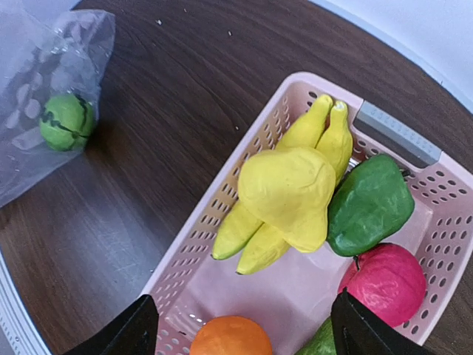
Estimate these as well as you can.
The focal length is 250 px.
If the photo were rotated 180 degrees, which side of the orange at x=232, y=334 would the green pepper at x=372, y=205 be on, right or left?
A. right
B. left
=> B
If you read the image row by row starting at the top edge, which of the orange at x=232, y=334 or the green pepper at x=372, y=205 comes up first?
A. the green pepper
B. the orange
=> A
From the viewpoint of someone standing in front of the camera but facing toward the lens, on which side, left or right, does the orange at x=232, y=334 sit relative to the green pepper at x=372, y=205?
A. left
B. right
=> B
